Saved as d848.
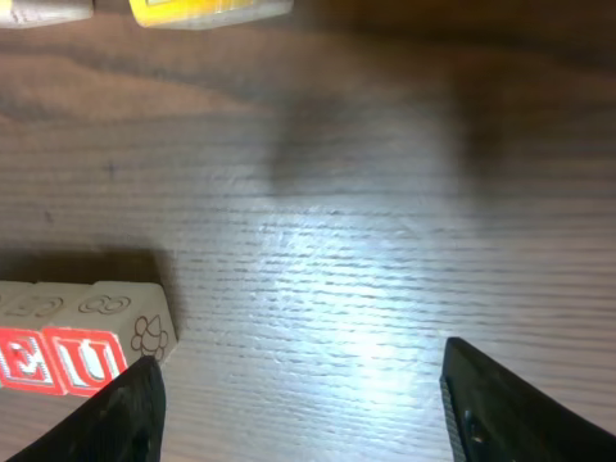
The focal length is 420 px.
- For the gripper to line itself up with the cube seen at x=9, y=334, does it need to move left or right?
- left
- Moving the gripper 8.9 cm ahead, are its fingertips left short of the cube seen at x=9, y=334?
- no
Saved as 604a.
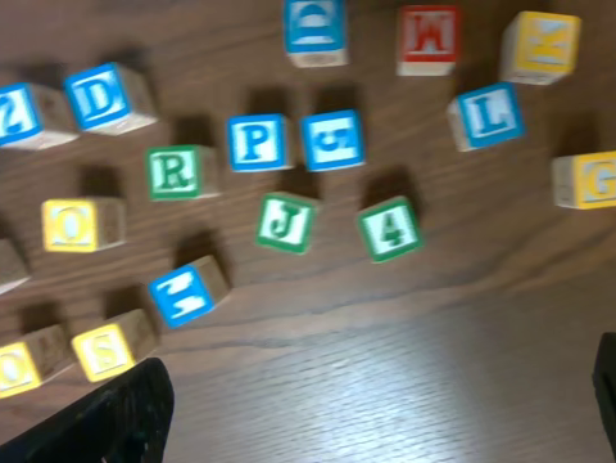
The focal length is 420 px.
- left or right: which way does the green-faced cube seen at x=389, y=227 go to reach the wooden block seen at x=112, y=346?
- left
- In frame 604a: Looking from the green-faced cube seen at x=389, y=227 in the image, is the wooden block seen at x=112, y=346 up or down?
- down
